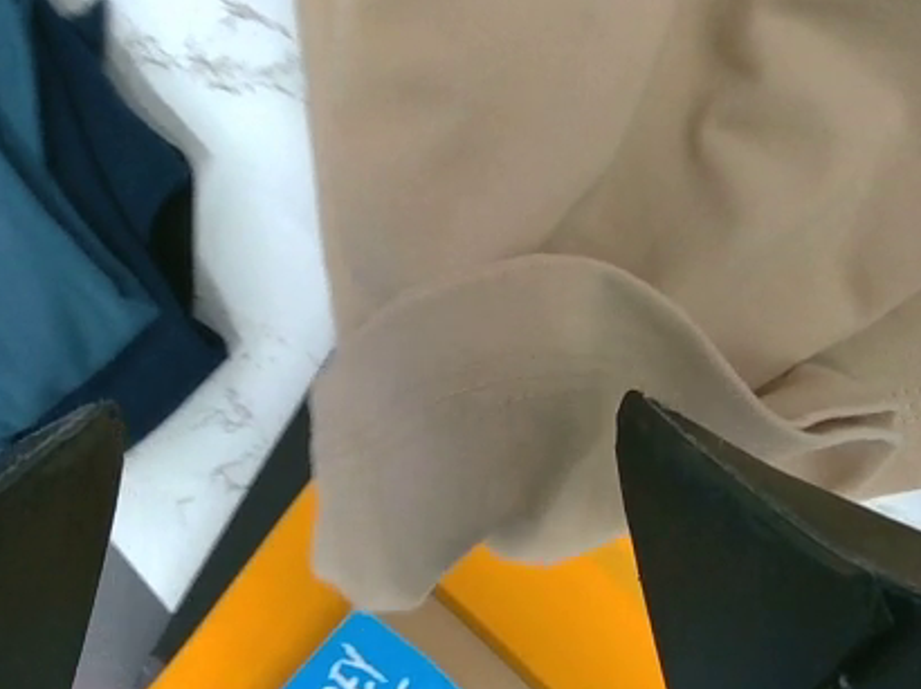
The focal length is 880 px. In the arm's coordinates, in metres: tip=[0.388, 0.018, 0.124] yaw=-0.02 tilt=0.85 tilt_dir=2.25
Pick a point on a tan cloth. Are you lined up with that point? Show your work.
Tan cloth: pixel (695, 59)
Spot straight below the gripper: (437, 381)
Offset right in the image ≈ 0.021 m
Offset up in the image ≈ 0.059 m
Image right, in the arm's axes = (cos(yaw), sin(yaw)) = (cos(-0.02), sin(-0.02)) = (1.000, -0.020)
Image up, in the arm's axes = (-sin(yaw), cos(yaw)) = (0.020, 1.000)
Move = offset right * image right + offset up * image up = 0.021 * (1.000, -0.020) + 0.059 * (0.020, 1.000) = (0.022, 0.059) m
New position = tip + move = (0.388, 0.018) + (0.022, 0.059) = (0.410, 0.077) m
Distance to move = sqrt(0.022^2 + 0.059^2) = 0.063 m
Lined up (within 0.02 m)? 0.063 >= 0.02, so no
